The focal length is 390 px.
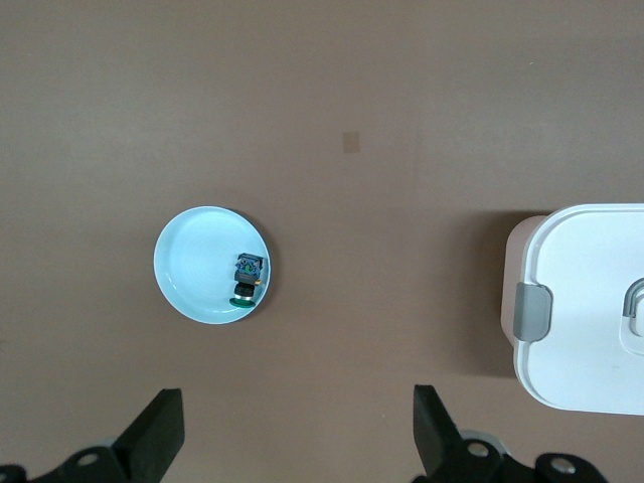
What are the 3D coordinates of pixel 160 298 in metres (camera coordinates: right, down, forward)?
(-0.265, 0.085, 0.626)

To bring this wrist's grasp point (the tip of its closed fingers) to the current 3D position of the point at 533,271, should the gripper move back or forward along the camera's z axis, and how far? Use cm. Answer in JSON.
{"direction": "forward", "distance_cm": 25.2}

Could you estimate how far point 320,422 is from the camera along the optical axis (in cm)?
63.5

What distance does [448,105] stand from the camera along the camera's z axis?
1.764 feet

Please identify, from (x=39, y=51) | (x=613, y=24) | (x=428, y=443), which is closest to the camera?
(x=428, y=443)

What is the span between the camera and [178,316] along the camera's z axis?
628 mm

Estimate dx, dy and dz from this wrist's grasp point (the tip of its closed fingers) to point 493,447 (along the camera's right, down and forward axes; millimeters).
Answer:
(56, -8, -59)

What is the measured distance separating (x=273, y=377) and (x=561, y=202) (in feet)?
1.661

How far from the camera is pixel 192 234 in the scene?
59.8cm

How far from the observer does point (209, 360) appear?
0.635 m

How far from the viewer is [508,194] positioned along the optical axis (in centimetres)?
54.9

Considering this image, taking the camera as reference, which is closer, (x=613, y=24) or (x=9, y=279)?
(x=613, y=24)

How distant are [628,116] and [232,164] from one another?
0.549 metres

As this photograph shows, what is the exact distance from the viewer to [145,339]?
64.0 centimetres

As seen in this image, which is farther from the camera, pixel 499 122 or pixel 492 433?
pixel 492 433

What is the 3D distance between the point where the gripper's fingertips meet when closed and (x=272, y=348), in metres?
0.475

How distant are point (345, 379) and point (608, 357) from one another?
0.351m

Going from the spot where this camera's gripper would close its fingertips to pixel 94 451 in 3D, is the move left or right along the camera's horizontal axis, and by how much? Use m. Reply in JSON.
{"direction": "left", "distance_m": 0.053}

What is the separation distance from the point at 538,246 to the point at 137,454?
414 mm

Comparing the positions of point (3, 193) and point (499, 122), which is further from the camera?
point (3, 193)

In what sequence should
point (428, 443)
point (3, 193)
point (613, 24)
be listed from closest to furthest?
point (428, 443)
point (613, 24)
point (3, 193)

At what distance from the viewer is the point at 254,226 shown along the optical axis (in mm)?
592

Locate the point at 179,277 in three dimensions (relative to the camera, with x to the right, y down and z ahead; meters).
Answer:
(-0.228, 0.049, 0.609)

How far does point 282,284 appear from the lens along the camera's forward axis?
602 mm

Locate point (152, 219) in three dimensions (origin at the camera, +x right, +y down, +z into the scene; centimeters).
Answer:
(-26.9, -4.0, 60.5)

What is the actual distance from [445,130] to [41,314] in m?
0.711

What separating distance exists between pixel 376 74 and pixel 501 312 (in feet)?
1.270
